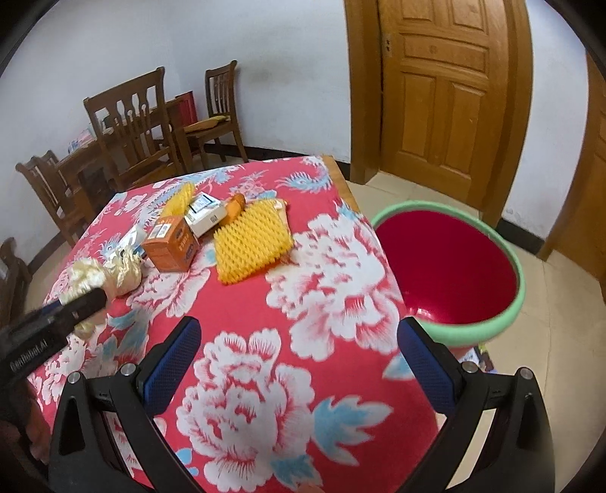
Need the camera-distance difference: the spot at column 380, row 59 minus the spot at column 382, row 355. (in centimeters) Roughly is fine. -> 84
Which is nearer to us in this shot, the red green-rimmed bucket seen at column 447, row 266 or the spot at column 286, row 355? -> spot at column 286, row 355
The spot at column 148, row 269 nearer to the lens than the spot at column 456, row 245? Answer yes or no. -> Yes
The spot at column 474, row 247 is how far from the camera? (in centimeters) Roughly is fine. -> 32
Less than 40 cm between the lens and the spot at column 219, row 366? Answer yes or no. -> Yes
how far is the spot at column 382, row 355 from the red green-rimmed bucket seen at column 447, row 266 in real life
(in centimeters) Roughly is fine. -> 31
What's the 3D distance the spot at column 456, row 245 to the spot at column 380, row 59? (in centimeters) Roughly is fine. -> 135
